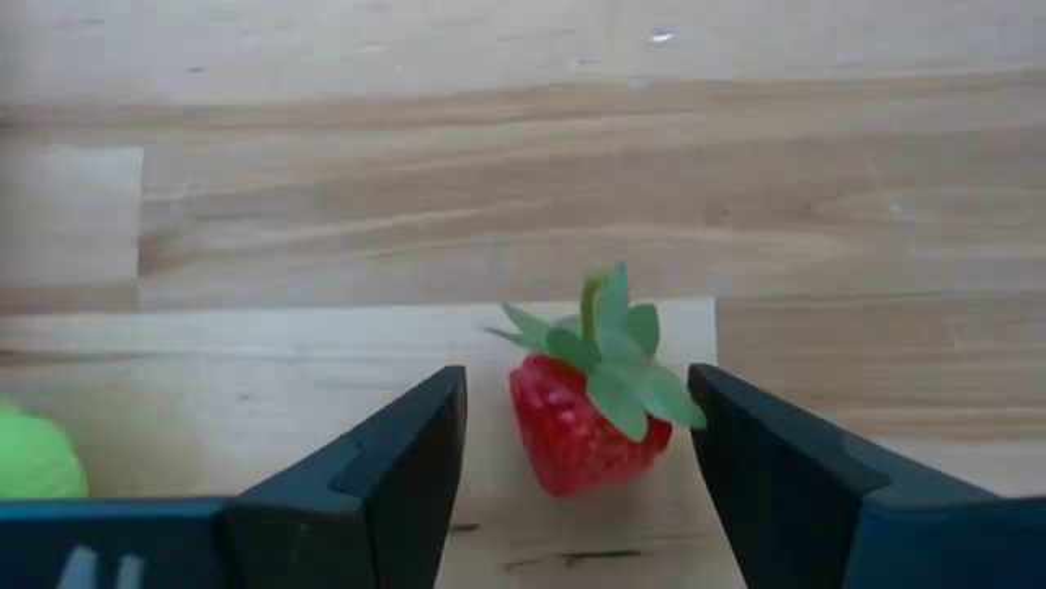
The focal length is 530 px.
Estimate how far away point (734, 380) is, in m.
0.10
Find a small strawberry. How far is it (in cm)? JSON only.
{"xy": [597, 400], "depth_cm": 9.1}
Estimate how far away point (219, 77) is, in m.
0.14
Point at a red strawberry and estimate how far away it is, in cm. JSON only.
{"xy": [582, 452], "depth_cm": 9.5}
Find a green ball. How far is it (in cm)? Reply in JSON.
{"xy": [41, 472], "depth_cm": 11.0}
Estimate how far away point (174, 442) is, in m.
0.13
